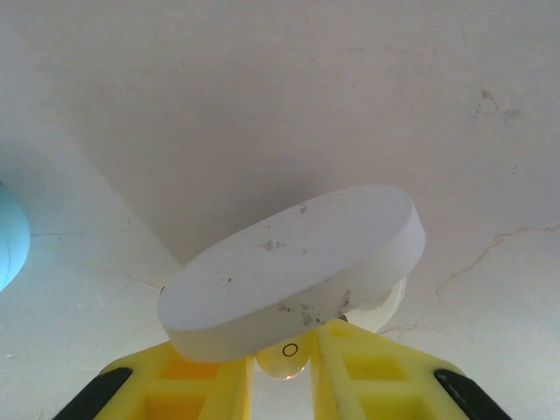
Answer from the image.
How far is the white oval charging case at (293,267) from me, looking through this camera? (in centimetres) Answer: 6.5 centimetres.
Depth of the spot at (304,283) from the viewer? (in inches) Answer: 2.3 inches.
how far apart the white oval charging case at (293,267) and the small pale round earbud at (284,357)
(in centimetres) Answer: 3.7 centimetres.
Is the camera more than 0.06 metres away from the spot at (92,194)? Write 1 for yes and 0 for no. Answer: 1
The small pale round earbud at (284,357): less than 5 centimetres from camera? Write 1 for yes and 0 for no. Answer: 0
